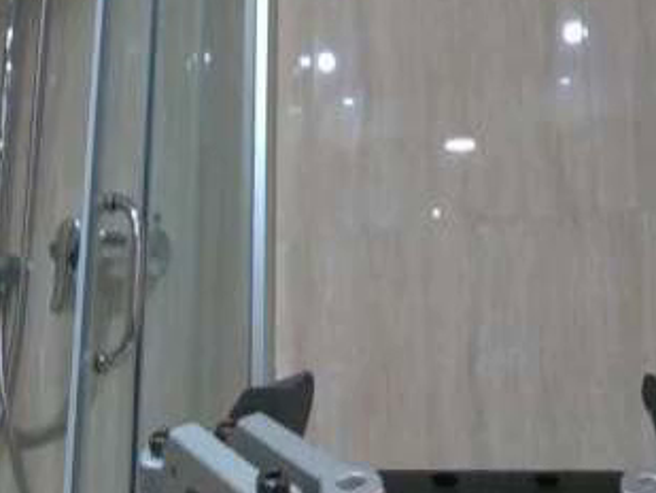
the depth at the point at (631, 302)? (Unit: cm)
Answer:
106.5 cm.
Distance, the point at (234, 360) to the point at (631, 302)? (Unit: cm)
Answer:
63.7 cm.
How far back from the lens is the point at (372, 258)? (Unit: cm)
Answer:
118.6 cm.
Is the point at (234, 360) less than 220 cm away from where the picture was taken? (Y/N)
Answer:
Y.
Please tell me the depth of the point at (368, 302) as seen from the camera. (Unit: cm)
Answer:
117.7 cm.
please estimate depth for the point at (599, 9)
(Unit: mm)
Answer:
1135 mm.
